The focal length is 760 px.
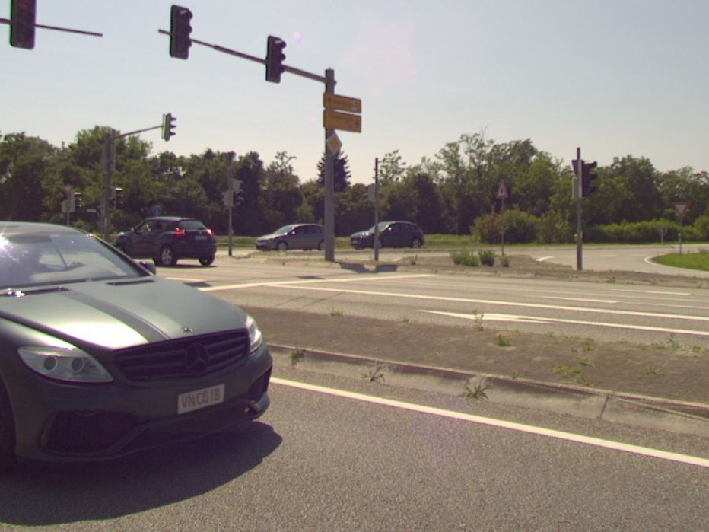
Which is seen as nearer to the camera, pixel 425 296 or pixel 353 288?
pixel 425 296

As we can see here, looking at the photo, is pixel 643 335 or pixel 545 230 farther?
pixel 545 230

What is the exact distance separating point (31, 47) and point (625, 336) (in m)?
15.9

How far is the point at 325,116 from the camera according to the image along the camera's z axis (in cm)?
2524

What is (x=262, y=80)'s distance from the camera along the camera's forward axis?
2304 cm

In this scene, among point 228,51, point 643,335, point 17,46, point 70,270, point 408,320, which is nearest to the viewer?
point 70,270

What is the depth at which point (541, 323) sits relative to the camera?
9696mm

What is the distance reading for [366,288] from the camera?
15.1 m

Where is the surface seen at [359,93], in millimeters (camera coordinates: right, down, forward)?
(177, -5867, 26246)

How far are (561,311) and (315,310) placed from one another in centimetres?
353

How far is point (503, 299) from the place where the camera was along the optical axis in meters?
12.8

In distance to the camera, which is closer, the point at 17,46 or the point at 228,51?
the point at 17,46

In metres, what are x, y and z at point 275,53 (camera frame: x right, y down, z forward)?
(-2.43, -6.37, 22.95)

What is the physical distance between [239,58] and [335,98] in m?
4.25

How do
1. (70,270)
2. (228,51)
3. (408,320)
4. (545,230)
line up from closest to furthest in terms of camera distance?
(70,270) < (408,320) < (228,51) < (545,230)

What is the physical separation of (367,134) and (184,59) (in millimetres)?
7581

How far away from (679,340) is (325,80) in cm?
1878

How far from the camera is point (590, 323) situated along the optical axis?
9680 mm

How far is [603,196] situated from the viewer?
254 feet

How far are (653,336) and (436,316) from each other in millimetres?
2862

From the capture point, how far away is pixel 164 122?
3758 cm

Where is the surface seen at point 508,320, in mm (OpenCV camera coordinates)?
(2026, 675, 10171)

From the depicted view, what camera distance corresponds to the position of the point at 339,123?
25823mm
